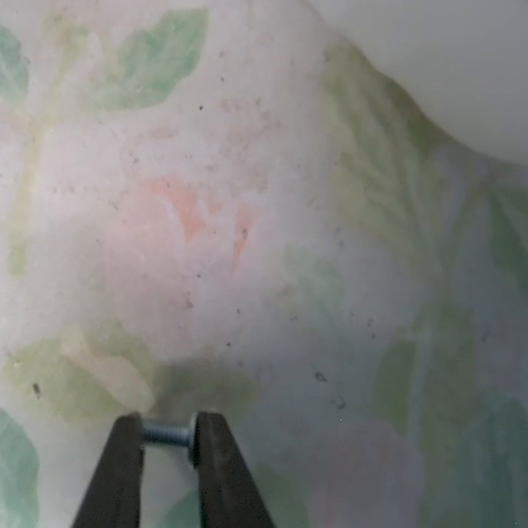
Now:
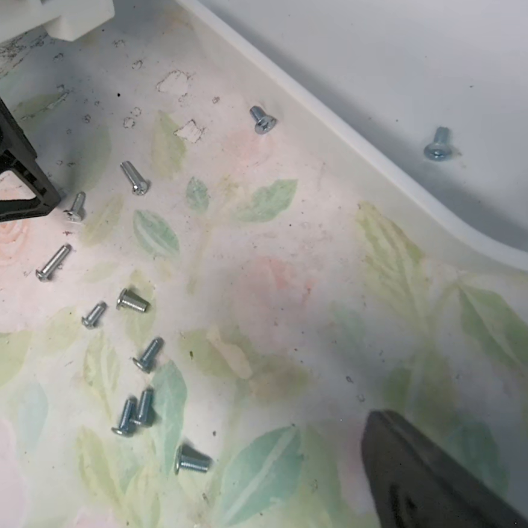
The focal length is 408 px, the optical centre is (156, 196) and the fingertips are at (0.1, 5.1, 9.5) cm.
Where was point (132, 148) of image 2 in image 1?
out of view
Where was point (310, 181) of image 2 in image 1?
[233, 10]
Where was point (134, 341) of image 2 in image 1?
out of view
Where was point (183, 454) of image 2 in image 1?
out of view
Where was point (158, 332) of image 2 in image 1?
out of view
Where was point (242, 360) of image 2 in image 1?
[135, 381]
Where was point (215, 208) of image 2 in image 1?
[43, 87]
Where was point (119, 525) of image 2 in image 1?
out of view
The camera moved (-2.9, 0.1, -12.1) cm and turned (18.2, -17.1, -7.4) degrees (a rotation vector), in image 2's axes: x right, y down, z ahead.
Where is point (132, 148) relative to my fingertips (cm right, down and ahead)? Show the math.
Match in image 1: out of view, so can't triangulate
Depth by eye ≈ 26.4 cm
Right of the camera ≈ -1.6 cm
Down from the camera ≈ -2.9 cm
Offset = (right, down, depth) - fingertips = (-1.6, -2.9, 26.4) - (0.1, 5.1, 9.5) = (-1.7, -8.0, 16.9) cm
Between the fingers? no
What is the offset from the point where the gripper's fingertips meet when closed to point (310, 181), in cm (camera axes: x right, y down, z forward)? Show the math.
Match in image 1: (233, 10)
Lens distortion: small
Without the rotation = (233, 10) rotated by (-18.2, 17.1, 7.4) degrees = (375, 159)
Parallax in x = 375 - 310 = 65 px
Pixels from centre = 375 - 156 = 219 px
Depth = (focal length · move right - pixels from centre · move ahead) / parallax = (408 · (-2.9) - 219 · (-12.1)) / 65 = (-1183.2 - (-2649.9)) / 65 = 1466.7 / 65 = 22.6 cm
Right of the camera = (x - centre x) · depth / focal length = (310 - 156) · 22.6 / 408 = 8.5 cm
Down from the camera = (y - centre y) · depth / focal length = (181 - 196) · 22.6 / 408 = -0.8 cm
Offset = (right, down, depth) - fingertips = (8.5, -0.8, 22.6) - (0.1, 5.1, 9.5) = (8.4, -5.9, 13.1) cm
Between the fingers? no
